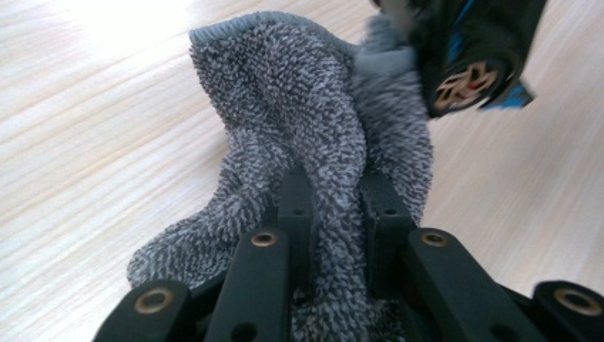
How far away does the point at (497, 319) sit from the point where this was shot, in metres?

0.048

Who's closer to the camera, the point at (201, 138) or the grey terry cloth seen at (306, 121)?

grey terry cloth seen at (306, 121)

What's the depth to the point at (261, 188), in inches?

4.0

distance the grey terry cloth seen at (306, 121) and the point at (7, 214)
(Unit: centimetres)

13.9

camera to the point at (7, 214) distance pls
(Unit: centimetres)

13.4

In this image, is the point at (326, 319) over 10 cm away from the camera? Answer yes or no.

no

